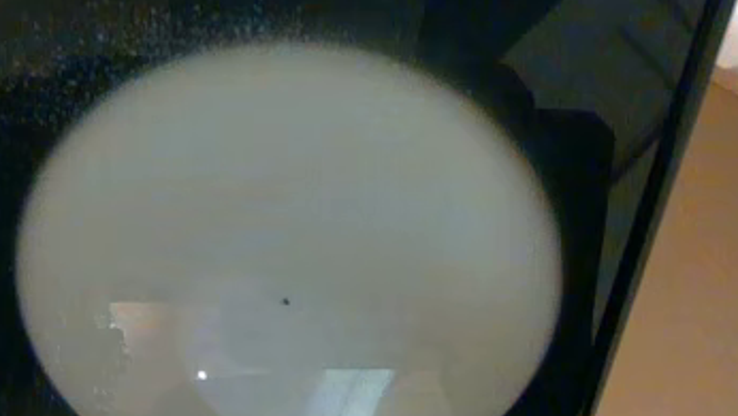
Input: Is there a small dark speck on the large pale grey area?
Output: Yes, there is a small dark speck on it.
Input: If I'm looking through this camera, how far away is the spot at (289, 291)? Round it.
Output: 7 centimeters.
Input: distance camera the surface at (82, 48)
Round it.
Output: 6 centimeters.
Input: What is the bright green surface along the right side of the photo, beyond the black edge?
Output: The surface beyond the black edge on the right is not green but an orange-tan colour.
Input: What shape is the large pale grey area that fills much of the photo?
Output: It is round, with its bottom cut off by the edge of the photo.
